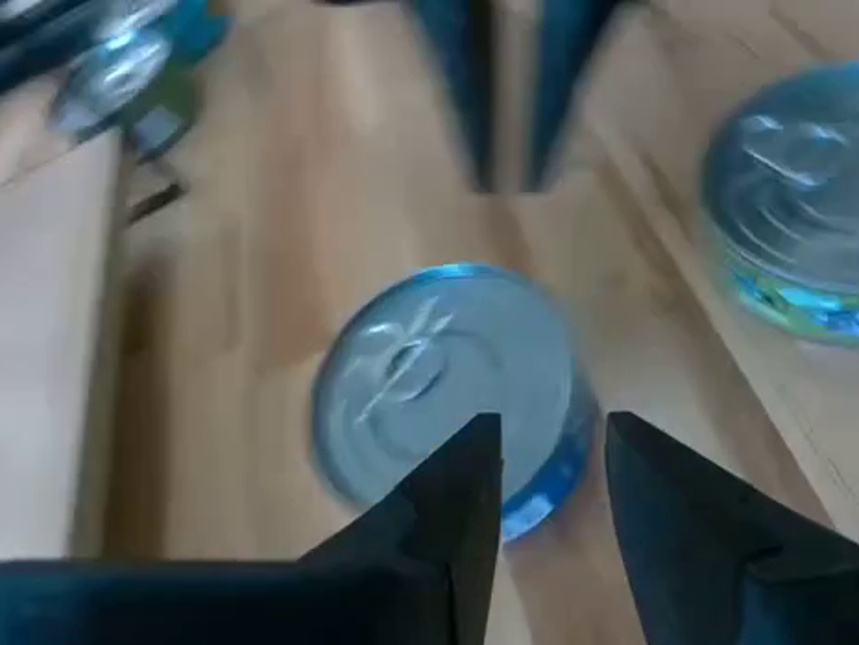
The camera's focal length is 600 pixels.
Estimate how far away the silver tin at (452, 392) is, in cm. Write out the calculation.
True size ≈ 8.7 cm
Edges: (322, 365), (590, 422)
Size in the image = sqrt((590 - 322)^2 + (422 - 365)^2) = 274 px
Depth = focal length * true size / size in the image = 600 * 8.7 / 274 = 19.1 cm
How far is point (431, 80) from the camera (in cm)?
30.6
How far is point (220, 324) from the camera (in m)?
0.27
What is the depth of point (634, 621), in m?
0.16
